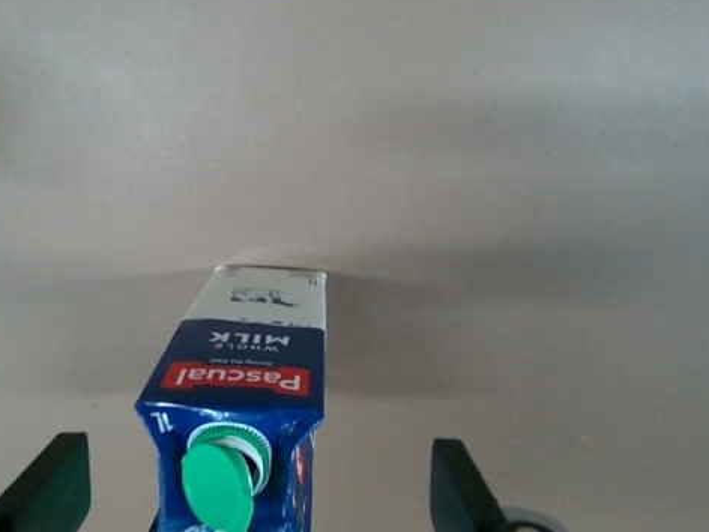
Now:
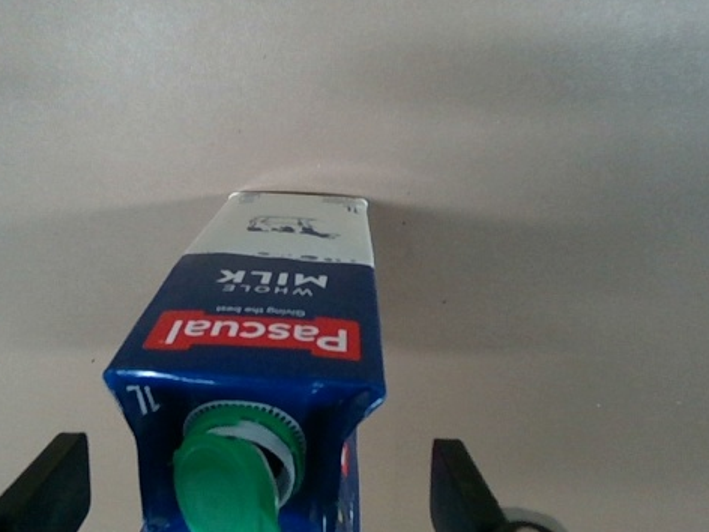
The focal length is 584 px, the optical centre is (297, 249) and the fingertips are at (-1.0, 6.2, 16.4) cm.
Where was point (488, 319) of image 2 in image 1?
[427, 369]
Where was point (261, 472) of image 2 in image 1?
[242, 469]
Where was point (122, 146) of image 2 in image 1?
[128, 228]
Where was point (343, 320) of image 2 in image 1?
[298, 369]
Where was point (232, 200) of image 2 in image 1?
[217, 273]
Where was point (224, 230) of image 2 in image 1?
[213, 300]
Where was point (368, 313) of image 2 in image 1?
[317, 363]
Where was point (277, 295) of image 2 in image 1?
[252, 351]
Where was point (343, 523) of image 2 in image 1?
[296, 508]
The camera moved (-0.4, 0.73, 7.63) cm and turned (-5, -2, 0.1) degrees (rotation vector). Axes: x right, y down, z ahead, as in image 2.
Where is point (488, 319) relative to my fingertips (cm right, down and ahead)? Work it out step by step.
Same point in image 1: (427, 369)
Lens distortion: small
With the camera's turn undone = (427, 369) rotated by (5, 2, -0.1) degrees = (447, 317)
Shift in x = 447 − 488 = -41 px
Pixels from centre = 447 − 297 = 150 px
Depth = (focal length × move right − pixels from centre × move ahead) ÷ shift = (584 × (-0.4) − 150 × 7.63) ÷ (-41) = (-233.6 − 1144.5) ÷ (-41) = -1378.1 ÷ (-41) = 33.6 cm
Right of the camera = (x − centre x) × depth ÷ focal length = (488 − 297) × 33.6 ÷ 584 = 11.0 cm
Down from the camera = (y − centre y) × depth ÷ focal length = (319 − 249) × 33.6 ÷ 584 = 4.0 cm
Offset = (right, down, depth) − fingertips = (11.0, 4.0, 33.6) − (-1.0, 6.2, 16.4) = (12.0, -2.2, 17.2) cm
Would closing now pinch that exact spot? no
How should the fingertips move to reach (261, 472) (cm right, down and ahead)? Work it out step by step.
Same point in image 1: (242, 469)
Lens distortion: small
With the camera's turn undone = (242, 469) rotated by (5, 2, -0.1) degrees = (264, 412)
Shift in y = 412 − 472 = -60 px
Pixels from centre = 412 − 249 = 163 px
Depth = (focal length × move down − pixels from centre × move ahead) ÷ shift = (584 × 0.73 − 163 × 7.63) ÷ (-60) = (426.32 − 1243.69) ÷ (-60) = -817.37 ÷ (-60) = 13.6 cm
Right of the camera = (x − centre x) × depth ÷ focal length = (261 − 297) × 13.6 ÷ 584 = -0.8 cm
Down from the camera = (y − centre y) × depth ÷ focal length = (472 − 249) × 13.6 ÷ 584 = 5.2 cm
Offset = (right, down, depth) − fingertips = (-0.8, 5.2, 13.6) − (-1.0, 6.2, 16.4) = (0.2, -1.0, -2.8) cm
Would closing now pinch that exact spot? maybe
